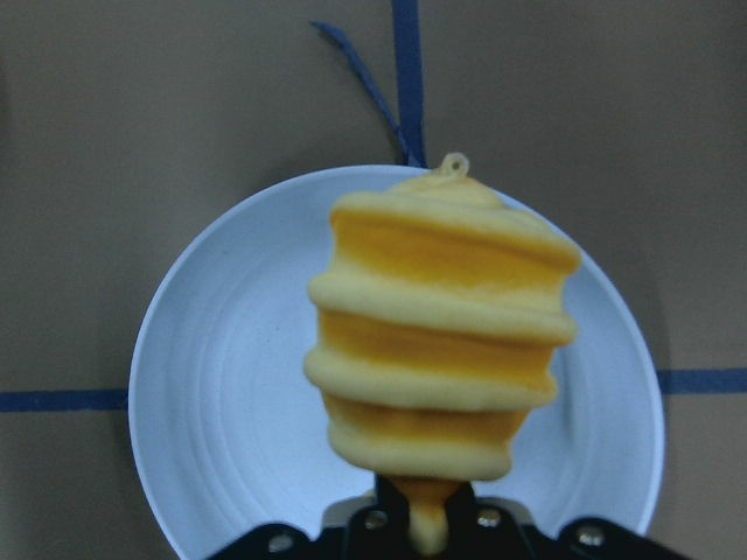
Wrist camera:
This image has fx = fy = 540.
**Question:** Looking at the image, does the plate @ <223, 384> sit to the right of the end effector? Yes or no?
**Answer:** No.

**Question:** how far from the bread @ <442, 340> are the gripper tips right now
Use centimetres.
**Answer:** ~6.0 cm.

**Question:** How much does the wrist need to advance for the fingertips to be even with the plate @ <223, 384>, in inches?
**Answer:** ~2.8 in.

